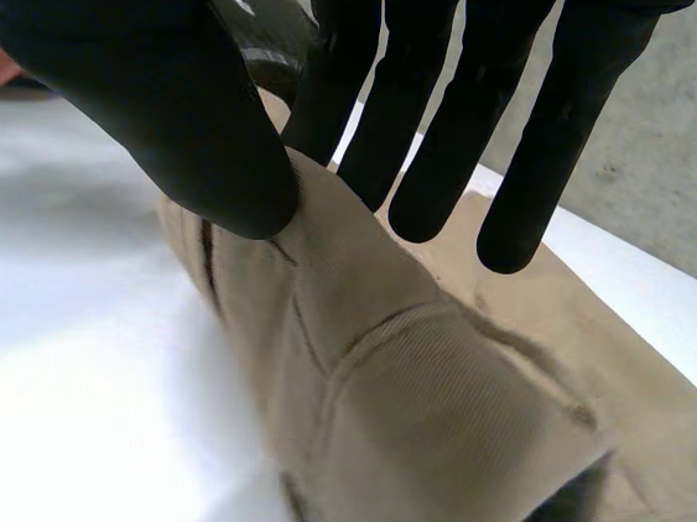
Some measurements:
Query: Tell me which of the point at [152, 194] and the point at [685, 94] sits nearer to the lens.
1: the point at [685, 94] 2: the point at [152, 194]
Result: 2: the point at [152, 194]
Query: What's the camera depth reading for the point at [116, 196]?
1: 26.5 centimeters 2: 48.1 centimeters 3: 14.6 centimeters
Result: 2: 48.1 centimeters
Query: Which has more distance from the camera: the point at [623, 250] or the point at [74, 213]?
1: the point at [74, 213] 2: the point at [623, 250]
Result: 2: the point at [623, 250]
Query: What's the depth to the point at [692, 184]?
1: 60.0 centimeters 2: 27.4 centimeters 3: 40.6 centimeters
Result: 1: 60.0 centimeters
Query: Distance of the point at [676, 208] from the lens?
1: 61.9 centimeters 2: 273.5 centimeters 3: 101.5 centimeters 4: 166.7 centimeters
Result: 1: 61.9 centimeters
